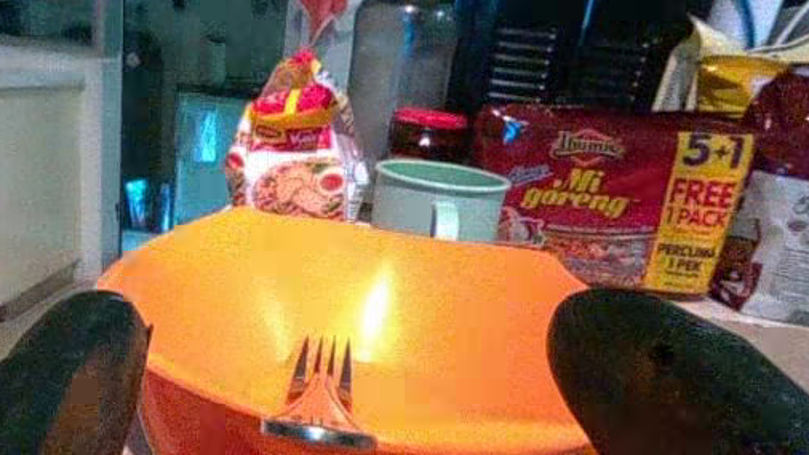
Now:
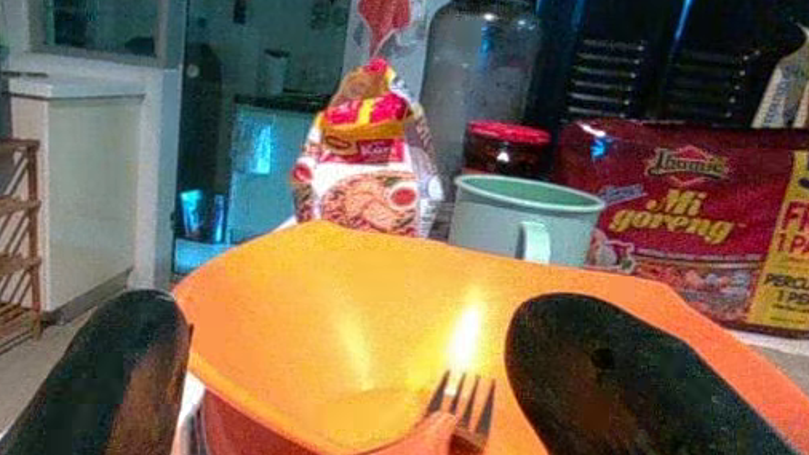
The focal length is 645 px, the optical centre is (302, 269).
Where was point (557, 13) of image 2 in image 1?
[474, 4]
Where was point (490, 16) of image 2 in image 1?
[410, 8]
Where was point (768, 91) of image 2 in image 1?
[665, 76]
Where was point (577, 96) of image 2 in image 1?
[496, 82]
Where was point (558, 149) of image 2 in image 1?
[474, 133]
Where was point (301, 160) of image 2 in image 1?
[233, 149]
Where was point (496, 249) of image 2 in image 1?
[410, 229]
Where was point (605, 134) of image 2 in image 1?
[514, 120]
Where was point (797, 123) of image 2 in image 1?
[688, 105]
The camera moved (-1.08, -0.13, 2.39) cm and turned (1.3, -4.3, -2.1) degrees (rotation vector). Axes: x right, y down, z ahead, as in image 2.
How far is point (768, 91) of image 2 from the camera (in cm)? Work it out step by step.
Same point in image 1: (665, 76)
Lens distortion: small
Without the rotation = (665, 76) rotated by (-1.3, 4.3, 2.1) degrees = (736, 98)
Shift in x = 736 - 768 = -32 px
Pixels from centre = 736 - 302 = 434 px
Depth = (focal length * move right - pixels from centre * move ahead) / shift = (645 * (-1.08) - 434 * 2.39) / (-32) = (-696.6 - 1037.26) / (-32) = -1733.86 / (-32) = 54.2 cm
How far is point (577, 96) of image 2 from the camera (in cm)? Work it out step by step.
Same point in image 1: (496, 82)
Lens distortion: small
Without the rotation = (496, 82) rotated by (-1.3, 4.3, 2.1) degrees = (555, 101)
Shift in x = 555 - 577 = -22 px
Pixels from centre = 555 - 302 = 253 px
Depth = (focal length * move right - pixels from centre * move ahead) / shift = (645 * (-1.08) - 253 * 2.39) / (-22) = (-696.6 - 604.67) / (-22) = -1301.27 / (-22) = 59.1 cm
